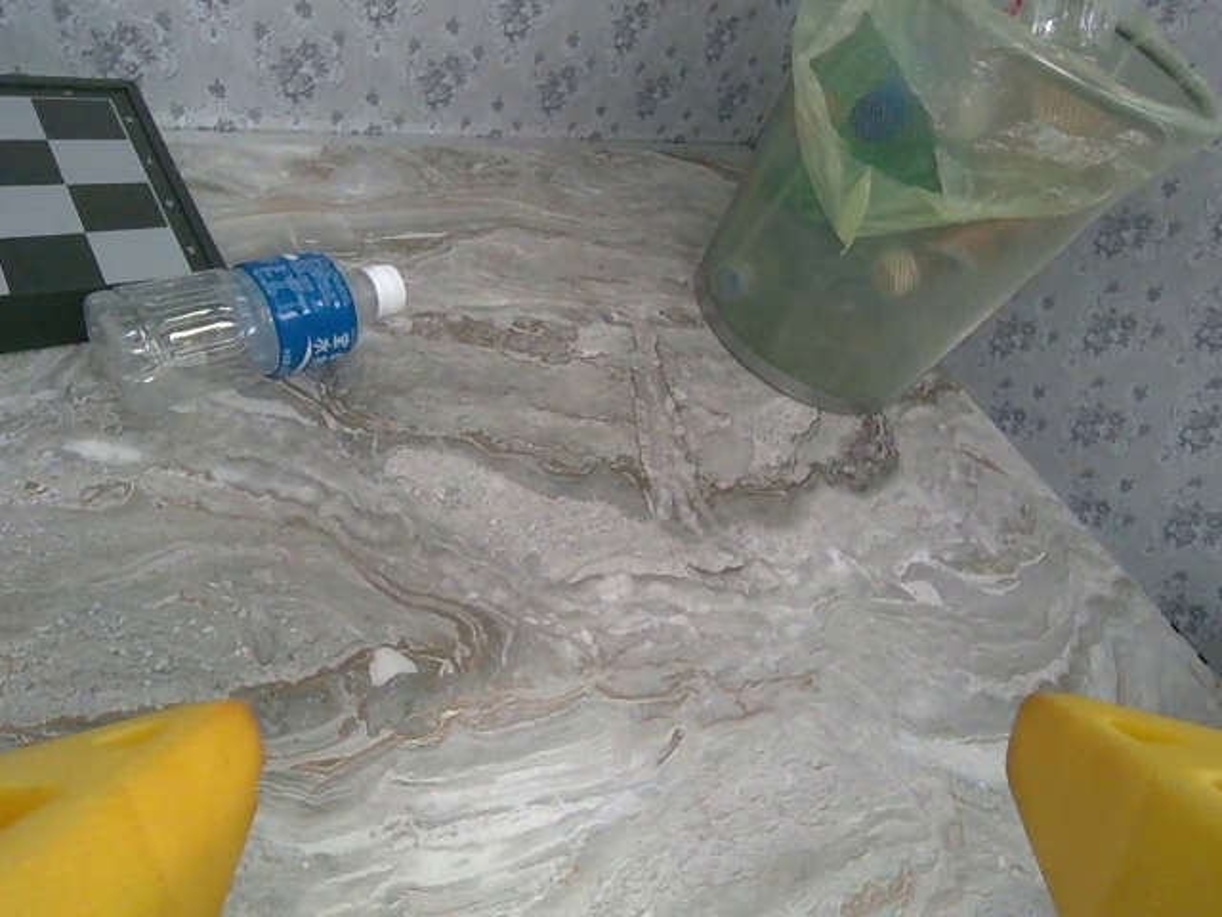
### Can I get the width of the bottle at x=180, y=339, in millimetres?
Around 57mm, I'd say.

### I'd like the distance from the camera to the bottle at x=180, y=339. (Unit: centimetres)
36.1cm.

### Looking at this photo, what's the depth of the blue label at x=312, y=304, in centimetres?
40.0cm from the camera.

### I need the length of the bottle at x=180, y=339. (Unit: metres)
Maybe 0.163m.

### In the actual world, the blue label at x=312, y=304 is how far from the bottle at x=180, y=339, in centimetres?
Close to 6.7cm.

